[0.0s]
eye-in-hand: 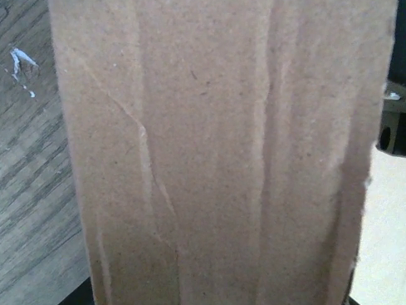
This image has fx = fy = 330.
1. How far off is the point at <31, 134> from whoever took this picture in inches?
6.4 inches
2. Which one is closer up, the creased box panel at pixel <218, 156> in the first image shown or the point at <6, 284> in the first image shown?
the creased box panel at pixel <218, 156> in the first image shown
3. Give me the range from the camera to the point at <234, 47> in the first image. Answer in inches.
1.7 inches
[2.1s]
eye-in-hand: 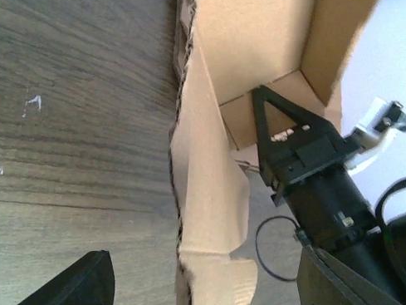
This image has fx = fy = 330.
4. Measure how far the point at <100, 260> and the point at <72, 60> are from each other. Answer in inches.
10.1 inches
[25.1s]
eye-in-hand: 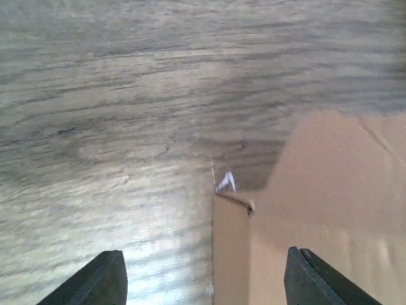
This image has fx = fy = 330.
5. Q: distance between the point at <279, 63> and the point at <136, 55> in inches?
3.4 inches
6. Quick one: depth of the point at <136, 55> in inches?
7.0 inches
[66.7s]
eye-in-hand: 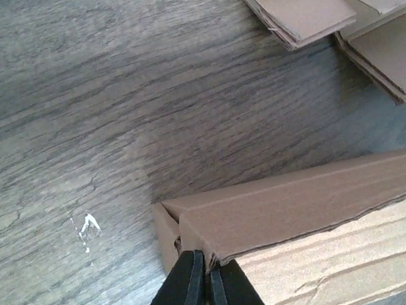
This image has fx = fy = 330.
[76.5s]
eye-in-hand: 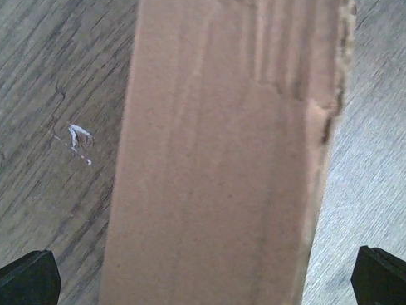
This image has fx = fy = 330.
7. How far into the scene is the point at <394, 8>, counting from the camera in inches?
7.5 inches
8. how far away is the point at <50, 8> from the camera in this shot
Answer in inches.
6.7 inches
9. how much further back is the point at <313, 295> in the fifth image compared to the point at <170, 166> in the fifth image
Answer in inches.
5.0 inches
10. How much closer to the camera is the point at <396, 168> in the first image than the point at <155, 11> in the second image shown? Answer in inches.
7.5 inches
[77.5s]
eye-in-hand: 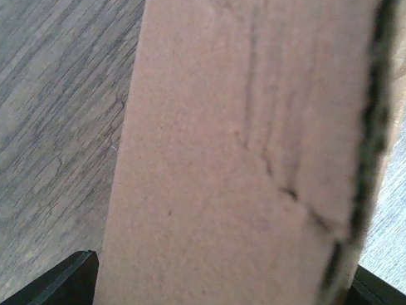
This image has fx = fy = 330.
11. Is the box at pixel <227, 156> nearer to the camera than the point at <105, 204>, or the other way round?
the box at pixel <227, 156>
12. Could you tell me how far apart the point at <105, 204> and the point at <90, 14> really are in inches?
3.9 inches
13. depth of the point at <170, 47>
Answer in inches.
2.7 inches
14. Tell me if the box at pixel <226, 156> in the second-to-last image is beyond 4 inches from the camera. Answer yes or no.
no
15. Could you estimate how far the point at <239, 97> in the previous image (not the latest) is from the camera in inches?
2.3 inches
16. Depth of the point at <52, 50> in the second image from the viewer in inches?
11.1 inches
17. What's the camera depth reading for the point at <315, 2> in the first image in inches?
1.6 inches
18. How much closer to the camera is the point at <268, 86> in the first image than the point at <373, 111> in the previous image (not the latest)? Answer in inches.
5.8 inches
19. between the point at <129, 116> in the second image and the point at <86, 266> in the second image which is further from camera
the point at <129, 116> in the second image
